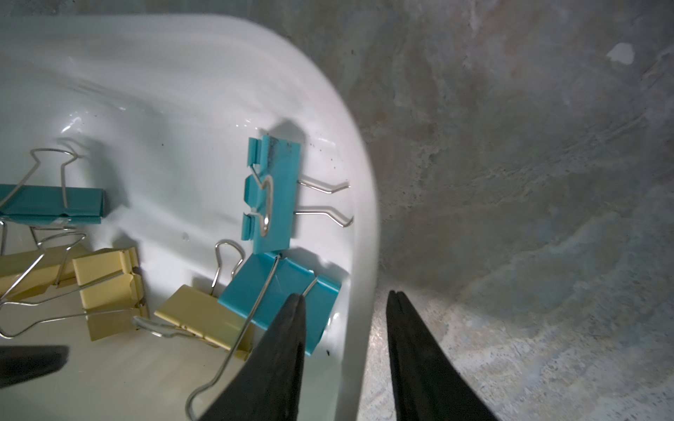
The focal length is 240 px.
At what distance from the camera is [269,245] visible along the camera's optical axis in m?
0.129

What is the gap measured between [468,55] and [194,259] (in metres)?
0.189

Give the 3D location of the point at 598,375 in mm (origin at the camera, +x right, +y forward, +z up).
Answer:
(116, 105, -69)

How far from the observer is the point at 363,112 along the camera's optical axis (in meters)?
0.122

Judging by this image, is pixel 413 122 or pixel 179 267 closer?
pixel 413 122

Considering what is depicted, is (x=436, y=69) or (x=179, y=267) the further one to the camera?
(x=179, y=267)

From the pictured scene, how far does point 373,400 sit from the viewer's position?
12.7 cm

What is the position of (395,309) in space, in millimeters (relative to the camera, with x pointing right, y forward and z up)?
(18, 74, -29)

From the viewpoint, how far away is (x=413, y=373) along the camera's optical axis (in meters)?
0.059

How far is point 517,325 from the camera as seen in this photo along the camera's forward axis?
11.2 cm

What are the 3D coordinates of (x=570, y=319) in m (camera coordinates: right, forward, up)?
(0.105, 0.107, -0.047)

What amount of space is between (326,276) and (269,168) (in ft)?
0.219

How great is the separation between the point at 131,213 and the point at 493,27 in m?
0.233

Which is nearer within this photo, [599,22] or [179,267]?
[599,22]

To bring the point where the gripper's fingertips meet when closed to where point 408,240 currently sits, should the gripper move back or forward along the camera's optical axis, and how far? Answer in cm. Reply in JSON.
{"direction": "forward", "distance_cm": 2.5}

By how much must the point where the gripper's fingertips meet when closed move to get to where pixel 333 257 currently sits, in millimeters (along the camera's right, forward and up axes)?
(-3, 43, 24)

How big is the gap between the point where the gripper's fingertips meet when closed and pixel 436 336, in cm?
5.7

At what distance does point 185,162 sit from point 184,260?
6.1 centimetres

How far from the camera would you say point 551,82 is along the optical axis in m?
0.103

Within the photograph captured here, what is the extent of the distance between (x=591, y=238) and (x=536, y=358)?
57 millimetres

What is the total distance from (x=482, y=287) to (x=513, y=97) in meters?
0.083

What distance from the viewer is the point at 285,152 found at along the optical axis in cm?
12.6

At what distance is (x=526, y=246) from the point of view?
4.25 inches

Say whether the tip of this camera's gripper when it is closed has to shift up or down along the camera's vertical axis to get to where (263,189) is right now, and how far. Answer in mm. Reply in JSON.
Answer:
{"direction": "up", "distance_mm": 60}

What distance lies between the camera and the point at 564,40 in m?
0.102
